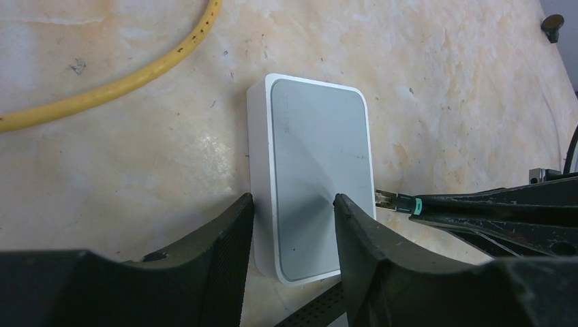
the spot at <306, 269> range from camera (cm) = 14
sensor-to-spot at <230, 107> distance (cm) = 15
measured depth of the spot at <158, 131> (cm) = 13
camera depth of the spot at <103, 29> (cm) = 13
